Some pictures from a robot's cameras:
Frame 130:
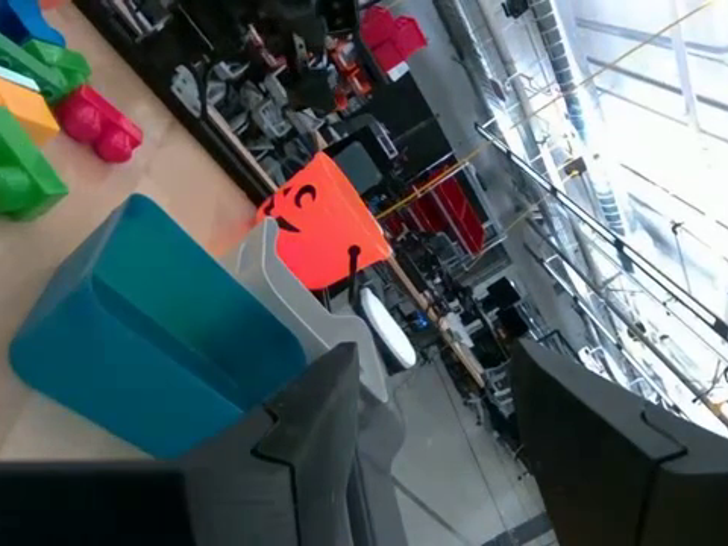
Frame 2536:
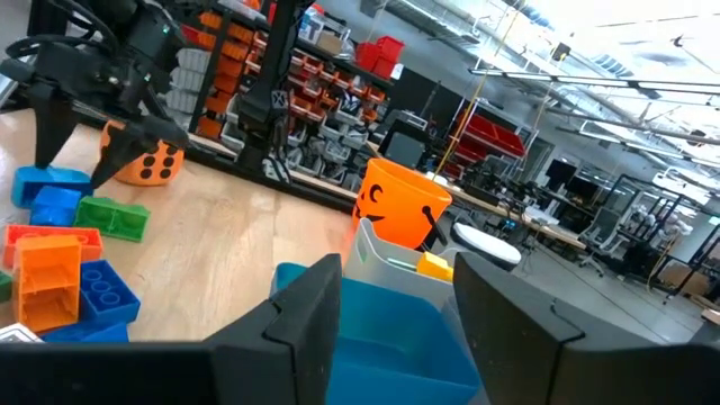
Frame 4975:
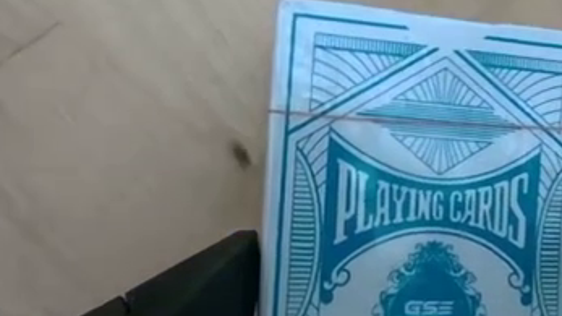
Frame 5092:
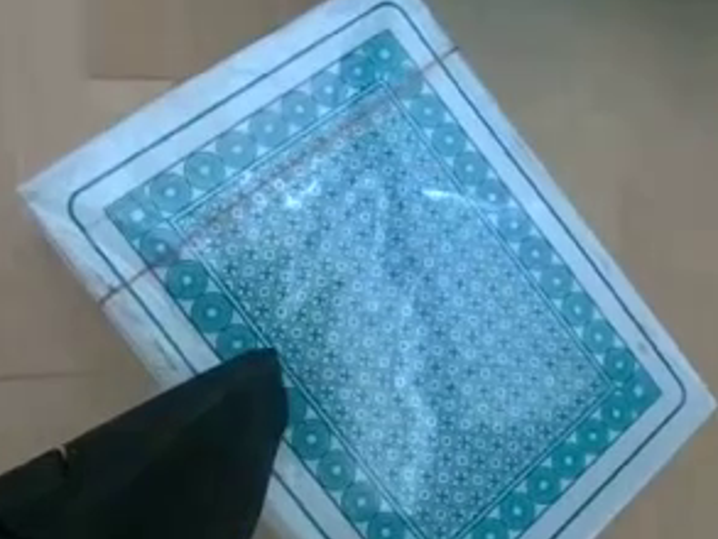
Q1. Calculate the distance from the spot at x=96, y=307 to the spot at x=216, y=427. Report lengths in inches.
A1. ~1.4 inches.

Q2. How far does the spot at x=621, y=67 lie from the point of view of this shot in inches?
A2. ~5.3 inches.

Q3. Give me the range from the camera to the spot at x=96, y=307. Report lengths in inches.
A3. ~4.5 inches.

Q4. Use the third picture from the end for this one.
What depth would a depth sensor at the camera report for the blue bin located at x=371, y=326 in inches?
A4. ~15.5 inches.

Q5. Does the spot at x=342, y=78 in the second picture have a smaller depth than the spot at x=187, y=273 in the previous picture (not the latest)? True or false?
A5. False.

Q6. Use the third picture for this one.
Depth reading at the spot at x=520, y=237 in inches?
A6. ~3.8 inches.

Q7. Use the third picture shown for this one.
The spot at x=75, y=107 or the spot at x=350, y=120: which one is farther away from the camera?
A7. The spot at x=75, y=107.

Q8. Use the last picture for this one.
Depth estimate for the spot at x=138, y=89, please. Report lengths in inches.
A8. ~4.7 inches.

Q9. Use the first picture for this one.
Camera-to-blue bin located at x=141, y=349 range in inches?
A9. ~9.6 inches.

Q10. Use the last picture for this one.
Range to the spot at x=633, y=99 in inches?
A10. ~5.3 inches.

